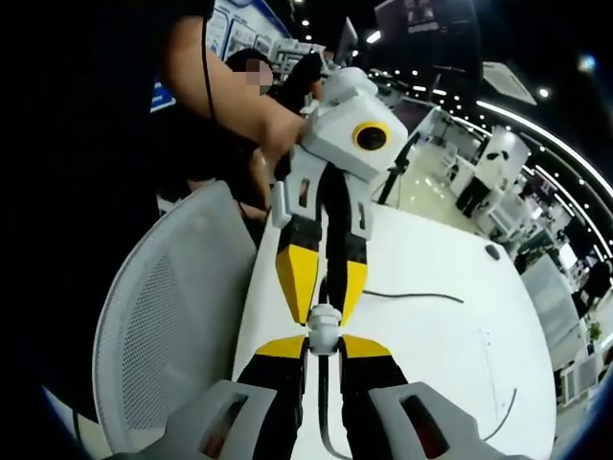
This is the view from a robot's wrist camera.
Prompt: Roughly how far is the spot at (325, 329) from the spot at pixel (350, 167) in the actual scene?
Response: Estimated: 124 millimetres.

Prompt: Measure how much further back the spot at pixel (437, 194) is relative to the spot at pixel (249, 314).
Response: The spot at pixel (437, 194) is 2906 millimetres farther back.

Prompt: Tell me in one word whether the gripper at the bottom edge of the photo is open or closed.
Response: Closed

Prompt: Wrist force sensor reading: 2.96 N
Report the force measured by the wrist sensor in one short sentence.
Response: The wrist sensor measures a force of 2.96 N.

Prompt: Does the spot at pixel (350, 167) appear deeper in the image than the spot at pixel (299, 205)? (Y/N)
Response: Y

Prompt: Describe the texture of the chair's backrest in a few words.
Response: Fine perforated mesh

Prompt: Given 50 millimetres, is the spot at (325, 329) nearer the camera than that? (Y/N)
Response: N

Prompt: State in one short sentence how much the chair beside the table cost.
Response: I can't tell what the chair cost from the photo.

